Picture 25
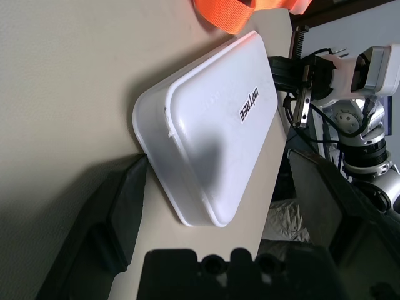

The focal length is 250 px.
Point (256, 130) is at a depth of 215 millimetres.
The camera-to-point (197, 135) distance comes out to 129 millimetres.
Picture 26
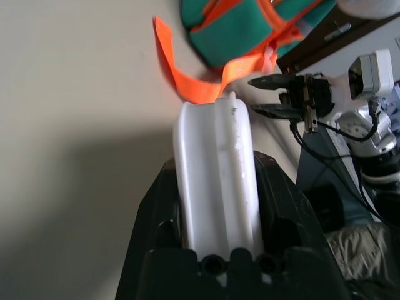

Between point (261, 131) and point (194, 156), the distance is 304 millimetres.
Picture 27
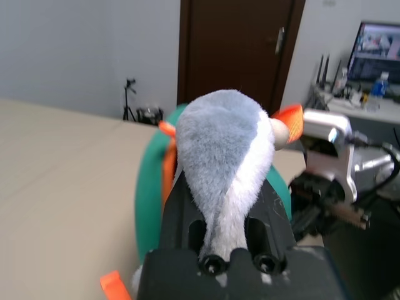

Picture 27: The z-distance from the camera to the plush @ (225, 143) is 92 millimetres.
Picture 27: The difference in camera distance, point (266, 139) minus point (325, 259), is 36 millimetres.
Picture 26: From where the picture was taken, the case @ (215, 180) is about 86 millimetres away.
